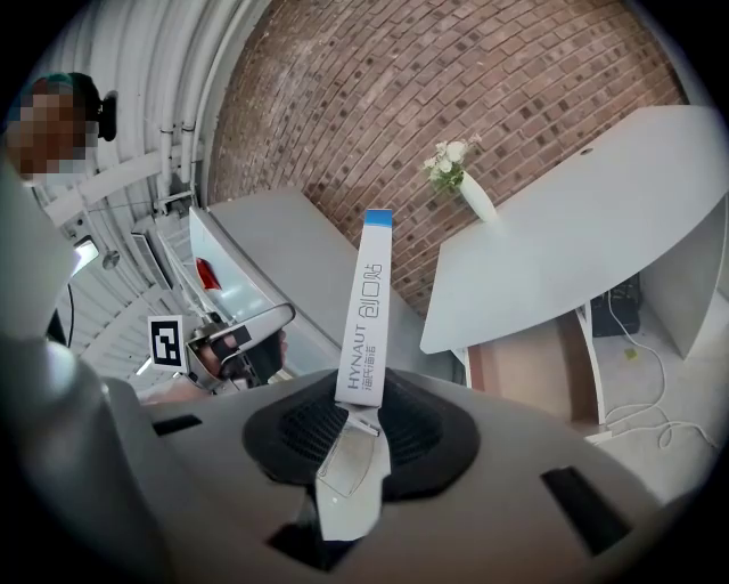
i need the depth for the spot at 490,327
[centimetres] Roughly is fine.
26 cm
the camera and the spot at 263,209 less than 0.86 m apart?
Yes
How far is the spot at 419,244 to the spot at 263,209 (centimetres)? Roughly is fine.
72 cm
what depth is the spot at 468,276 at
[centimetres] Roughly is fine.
42 cm
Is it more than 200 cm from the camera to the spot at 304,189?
No
